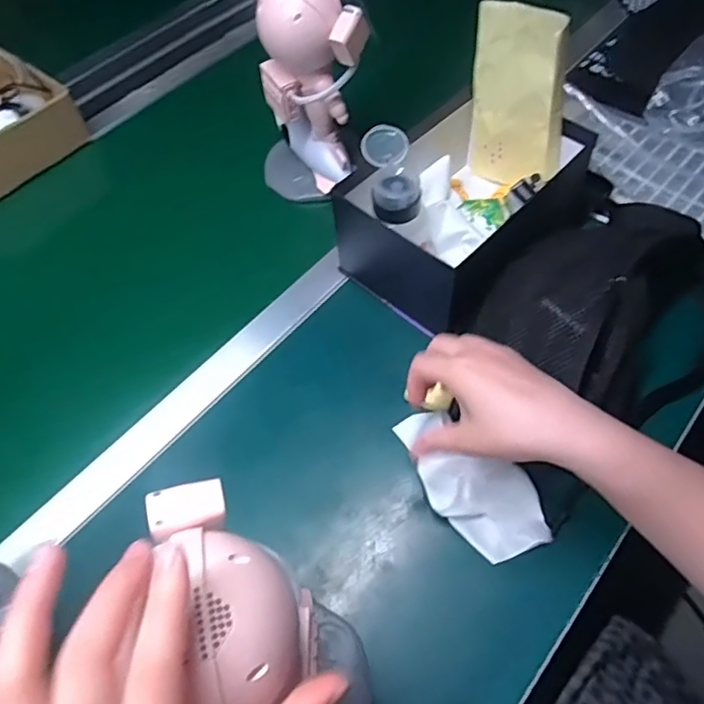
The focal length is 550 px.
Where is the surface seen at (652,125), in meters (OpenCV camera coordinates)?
(0.352, -0.265, 0.644)

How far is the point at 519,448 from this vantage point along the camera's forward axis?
0.351 m

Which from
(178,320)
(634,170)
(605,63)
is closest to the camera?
(634,170)

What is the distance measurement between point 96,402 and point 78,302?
151 mm

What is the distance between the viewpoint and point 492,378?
358mm

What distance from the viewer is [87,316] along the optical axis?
2.703 ft

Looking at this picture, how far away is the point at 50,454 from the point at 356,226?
0.563m

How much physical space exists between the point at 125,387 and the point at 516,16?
0.714 meters

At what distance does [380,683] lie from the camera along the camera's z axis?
15.53 inches

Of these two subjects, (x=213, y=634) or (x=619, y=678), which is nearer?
(x=213, y=634)

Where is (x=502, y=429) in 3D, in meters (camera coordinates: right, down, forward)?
(0.096, 0.049, 0.353)

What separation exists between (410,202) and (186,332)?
54.1 cm

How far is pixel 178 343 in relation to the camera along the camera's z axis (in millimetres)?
905

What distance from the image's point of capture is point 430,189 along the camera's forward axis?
0.579 meters

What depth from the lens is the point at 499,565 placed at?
0.434m

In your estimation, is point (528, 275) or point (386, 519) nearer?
point (386, 519)

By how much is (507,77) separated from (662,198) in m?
0.215

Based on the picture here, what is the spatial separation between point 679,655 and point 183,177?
33.96 inches

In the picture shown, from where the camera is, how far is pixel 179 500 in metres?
0.261

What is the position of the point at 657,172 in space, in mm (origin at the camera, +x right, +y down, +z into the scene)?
(344, -202, 621)

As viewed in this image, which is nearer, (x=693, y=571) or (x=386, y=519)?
(x=693, y=571)

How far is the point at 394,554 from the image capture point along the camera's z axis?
439 mm

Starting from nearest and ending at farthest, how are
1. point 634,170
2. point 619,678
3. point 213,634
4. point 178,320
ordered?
point 213,634
point 619,678
point 634,170
point 178,320
